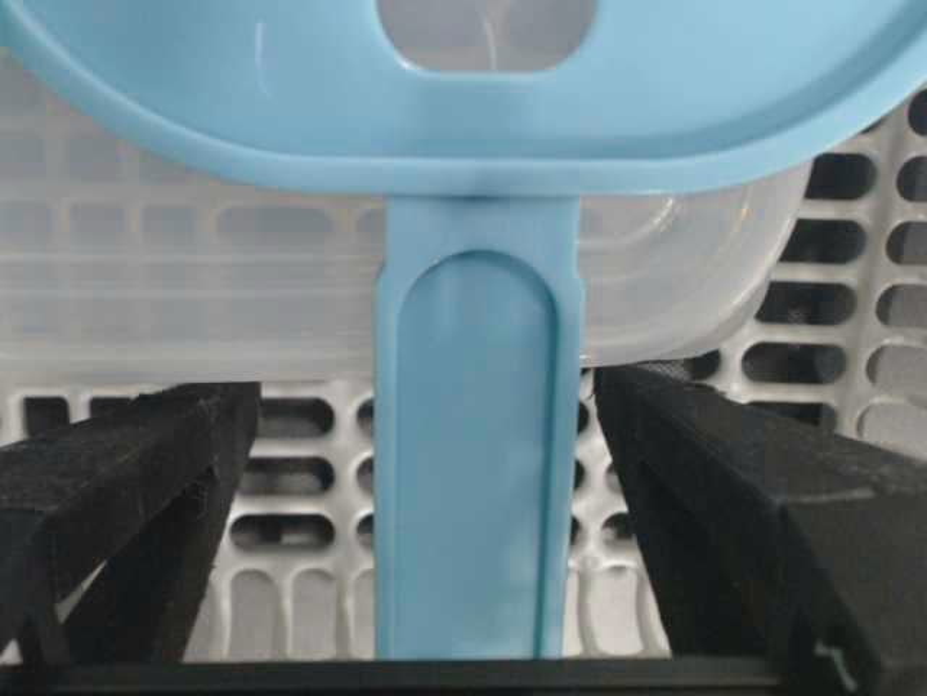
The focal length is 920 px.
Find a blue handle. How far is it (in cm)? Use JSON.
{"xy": [478, 495], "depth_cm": 11.6}
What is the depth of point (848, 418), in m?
0.21
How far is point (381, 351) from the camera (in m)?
0.11
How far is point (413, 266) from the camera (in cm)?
10.7
